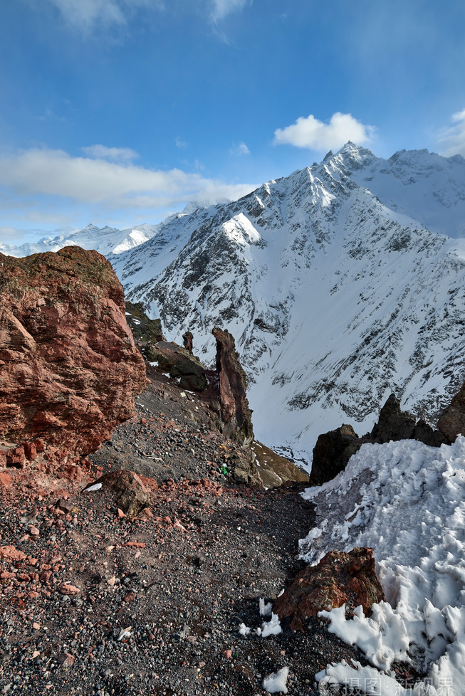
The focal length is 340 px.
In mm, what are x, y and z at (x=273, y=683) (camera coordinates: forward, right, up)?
(5776, 708, -5791)

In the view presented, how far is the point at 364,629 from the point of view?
6.49m

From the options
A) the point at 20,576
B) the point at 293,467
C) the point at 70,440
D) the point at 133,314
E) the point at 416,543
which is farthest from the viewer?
the point at 293,467

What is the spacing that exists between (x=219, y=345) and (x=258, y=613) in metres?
23.9

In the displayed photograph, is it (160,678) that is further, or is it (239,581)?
(239,581)

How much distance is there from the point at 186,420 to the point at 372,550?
14536mm

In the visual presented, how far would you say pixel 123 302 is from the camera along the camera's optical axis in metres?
12.5

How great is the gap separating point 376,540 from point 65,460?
10180mm

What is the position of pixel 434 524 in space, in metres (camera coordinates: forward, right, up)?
(9.34, 5.59, -4.91)

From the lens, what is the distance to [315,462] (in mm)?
25920

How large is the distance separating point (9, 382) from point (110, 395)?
10.8 feet

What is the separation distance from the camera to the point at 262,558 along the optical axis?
36.6ft

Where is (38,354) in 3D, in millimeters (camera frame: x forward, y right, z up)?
(10151, -5816, -198)

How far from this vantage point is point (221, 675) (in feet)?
20.1

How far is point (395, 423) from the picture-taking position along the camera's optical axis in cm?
2342

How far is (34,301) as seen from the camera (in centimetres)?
994

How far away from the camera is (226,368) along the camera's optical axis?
96.5 ft

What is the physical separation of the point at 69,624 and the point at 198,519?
6055mm

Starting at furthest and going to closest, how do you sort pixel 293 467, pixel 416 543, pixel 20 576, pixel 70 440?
pixel 293 467
pixel 70 440
pixel 416 543
pixel 20 576

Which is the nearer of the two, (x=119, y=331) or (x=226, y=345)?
(x=119, y=331)

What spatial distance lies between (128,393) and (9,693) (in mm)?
8320

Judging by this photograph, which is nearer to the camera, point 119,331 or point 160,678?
point 160,678

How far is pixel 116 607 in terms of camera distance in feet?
24.7
